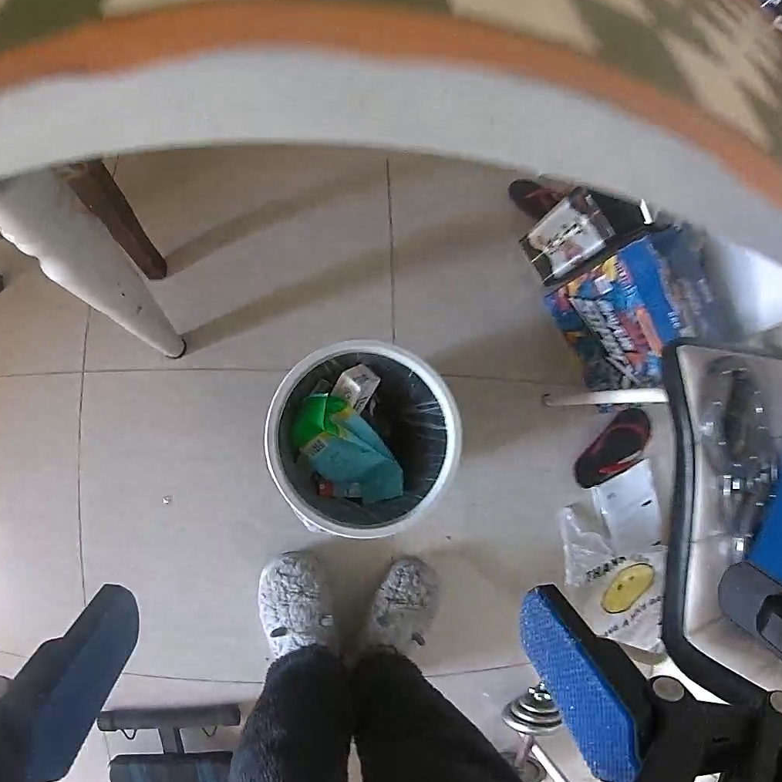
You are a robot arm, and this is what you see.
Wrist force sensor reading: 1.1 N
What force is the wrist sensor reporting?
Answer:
1.1 N
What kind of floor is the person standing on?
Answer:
A pale tiled floor
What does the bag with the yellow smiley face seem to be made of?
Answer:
It seems to be made of thin plastic.
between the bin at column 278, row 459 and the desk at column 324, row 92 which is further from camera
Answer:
The bin
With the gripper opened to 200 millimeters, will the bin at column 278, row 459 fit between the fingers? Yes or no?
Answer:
No
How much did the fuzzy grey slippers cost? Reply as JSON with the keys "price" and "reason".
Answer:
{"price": null, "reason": "The photo doesn't show what the slippers cost."}
